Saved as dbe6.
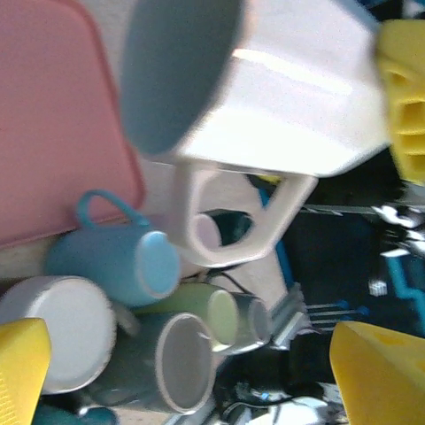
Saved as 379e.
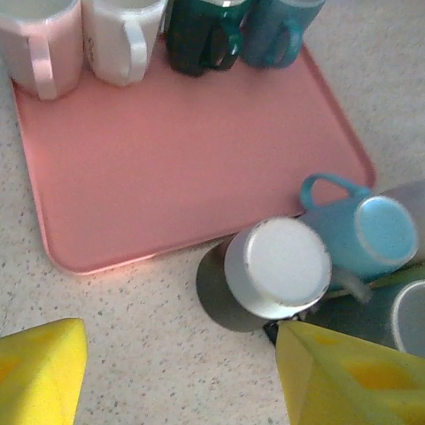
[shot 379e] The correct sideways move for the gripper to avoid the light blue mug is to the left.
